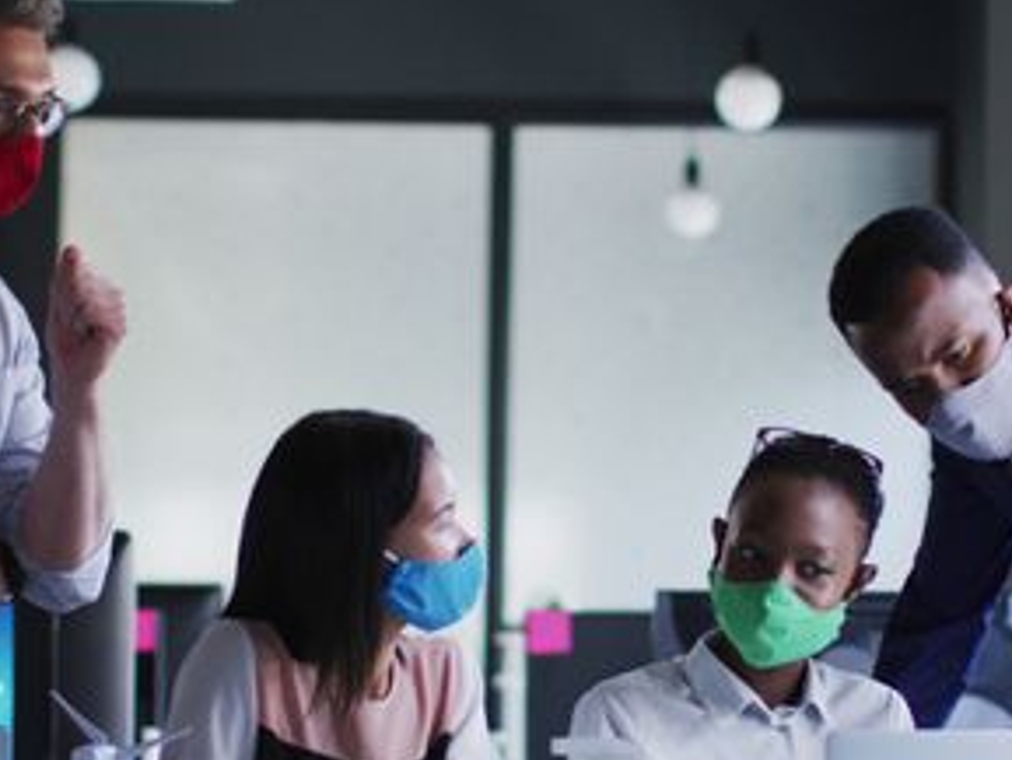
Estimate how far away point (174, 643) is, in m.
5.55
